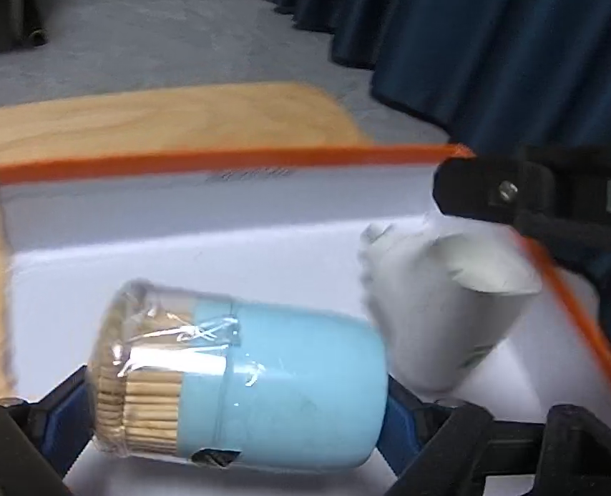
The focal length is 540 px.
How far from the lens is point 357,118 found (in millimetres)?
1132

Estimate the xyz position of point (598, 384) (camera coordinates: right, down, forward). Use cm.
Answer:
(13.1, 5.8, 20.5)

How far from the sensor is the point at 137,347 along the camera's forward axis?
0.109 meters

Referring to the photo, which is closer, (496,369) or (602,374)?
(602,374)

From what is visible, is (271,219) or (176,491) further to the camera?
(271,219)

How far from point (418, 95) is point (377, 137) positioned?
148 mm

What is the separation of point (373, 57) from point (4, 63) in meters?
0.858

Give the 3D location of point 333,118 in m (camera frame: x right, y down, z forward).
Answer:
(0.020, -0.089, 0.365)

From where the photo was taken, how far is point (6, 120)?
282 mm

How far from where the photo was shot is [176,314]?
116 mm

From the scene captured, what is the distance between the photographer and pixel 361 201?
264 millimetres

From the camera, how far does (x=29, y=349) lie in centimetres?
19.2

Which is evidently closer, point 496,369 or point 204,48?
point 496,369

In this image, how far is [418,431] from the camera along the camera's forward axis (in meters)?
0.108

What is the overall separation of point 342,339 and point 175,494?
9.7 centimetres

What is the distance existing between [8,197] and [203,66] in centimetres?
101.7

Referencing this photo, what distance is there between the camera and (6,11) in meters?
1.102

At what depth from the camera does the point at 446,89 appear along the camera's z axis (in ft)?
3.584

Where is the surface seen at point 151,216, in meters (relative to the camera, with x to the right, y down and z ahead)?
(-0.066, -0.014, 0.224)

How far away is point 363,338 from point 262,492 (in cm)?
9.2

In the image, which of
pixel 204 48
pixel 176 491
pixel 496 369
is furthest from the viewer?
pixel 204 48

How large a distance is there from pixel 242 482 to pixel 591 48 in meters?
0.859

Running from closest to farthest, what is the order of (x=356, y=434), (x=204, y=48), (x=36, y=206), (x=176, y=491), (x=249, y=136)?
1. (x=356, y=434)
2. (x=176, y=491)
3. (x=36, y=206)
4. (x=249, y=136)
5. (x=204, y=48)
